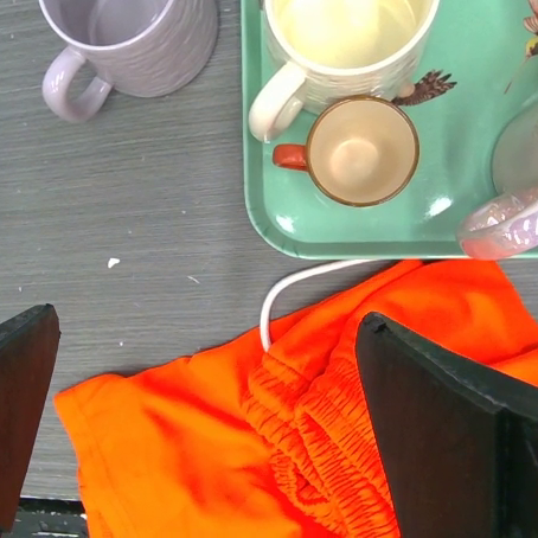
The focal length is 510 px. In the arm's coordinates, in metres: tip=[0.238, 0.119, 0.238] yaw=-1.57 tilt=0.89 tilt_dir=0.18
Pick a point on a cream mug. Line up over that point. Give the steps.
Cream mug: at (347, 15)
Going straight down, the gripper lands at: (274, 284)
Offset right in the image ≈ 0.050 m
Offset up in the image ≈ 0.183 m
Image right, in the arm's axes = (cos(yaw), sin(yaw)) = (cos(-1.57), sin(-1.57)) = (0.001, -1.000)
Image up, in the arm's axes = (-sin(yaw), cos(yaw)) = (1.000, 0.001)
Move = offset right × image right + offset up × image up = 0.050 × (0.001, -1.000) + 0.183 × (1.000, 0.001) = (0.183, -0.050) m
Target = tip + move = (0.238, 0.119) + (0.183, -0.050) = (0.421, 0.069) m
Length of the move = √(0.183² + (-0.050)²) = 0.190 m
Lined up before moving (within 0.02 m)? 0.190 ≥ 0.02, so no
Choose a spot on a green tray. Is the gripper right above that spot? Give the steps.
Green tray: at (309, 226)
Going straight down, the gripper lands at: (274, 284)
Offset right in the image ≈ 0.025 m
Offset up in the image ≈ 0.041 m
Image right, in the arm's axes = (cos(yaw), sin(yaw)) = (cos(-1.57), sin(-1.57)) = (0.001, -1.000)
Image up, in the arm's axes = (-sin(yaw), cos(yaw)) = (1.000, 0.001)
Move = offset right × image right + offset up × image up = 0.025 × (0.001, -1.000) + 0.041 × (1.000, 0.001) = (0.041, -0.025) m
Target = tip + move = (0.238, 0.119) + (0.041, -0.025) = (0.279, 0.094) m
Length of the move = √(0.041² + (-0.025)²) = 0.048 m
Lined up (within 0.02 m)? 0.048 ≥ 0.02, so no
